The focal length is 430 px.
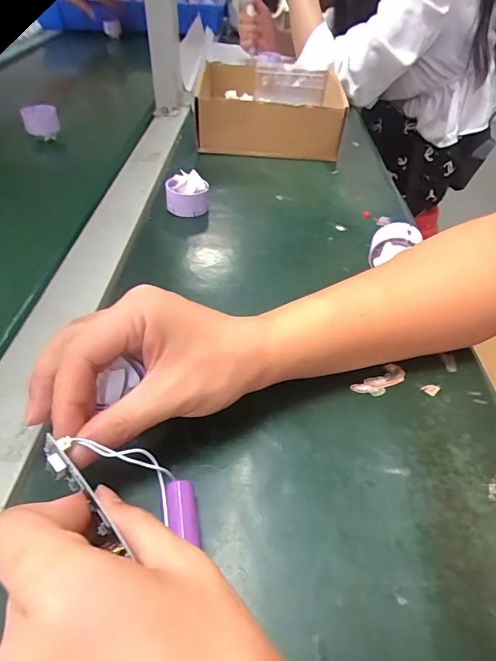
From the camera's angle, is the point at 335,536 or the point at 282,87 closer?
the point at 335,536

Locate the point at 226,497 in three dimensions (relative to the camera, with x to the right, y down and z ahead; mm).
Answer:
(-12, 93, 237)

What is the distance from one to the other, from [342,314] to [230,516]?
139 millimetres

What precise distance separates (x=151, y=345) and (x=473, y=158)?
3.493 feet

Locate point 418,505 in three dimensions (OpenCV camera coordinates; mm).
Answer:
(95, 97, 238)

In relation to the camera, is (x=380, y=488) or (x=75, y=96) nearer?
(x=380, y=488)

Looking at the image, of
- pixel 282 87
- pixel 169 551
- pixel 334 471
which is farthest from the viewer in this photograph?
pixel 282 87

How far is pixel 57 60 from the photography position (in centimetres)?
100.0

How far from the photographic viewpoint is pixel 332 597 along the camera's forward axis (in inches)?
8.01

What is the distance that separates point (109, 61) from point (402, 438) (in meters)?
1.14

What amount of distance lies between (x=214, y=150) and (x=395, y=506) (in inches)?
19.59

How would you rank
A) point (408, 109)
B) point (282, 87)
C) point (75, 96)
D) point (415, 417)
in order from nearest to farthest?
1. point (415, 417)
2. point (282, 87)
3. point (408, 109)
4. point (75, 96)

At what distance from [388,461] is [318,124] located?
459 millimetres

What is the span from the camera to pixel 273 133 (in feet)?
1.84

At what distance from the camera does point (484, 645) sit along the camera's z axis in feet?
0.63

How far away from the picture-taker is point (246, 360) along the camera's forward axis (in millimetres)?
244

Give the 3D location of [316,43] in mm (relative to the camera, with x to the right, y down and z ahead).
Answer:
(116, -488, 724)

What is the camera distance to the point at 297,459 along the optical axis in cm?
25.7

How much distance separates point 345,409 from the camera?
0.29 metres

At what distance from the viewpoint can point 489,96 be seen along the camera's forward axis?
0.87m

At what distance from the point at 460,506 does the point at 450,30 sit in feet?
2.75

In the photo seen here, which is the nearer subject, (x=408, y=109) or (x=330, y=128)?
(x=330, y=128)

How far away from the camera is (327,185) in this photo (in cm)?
53.4
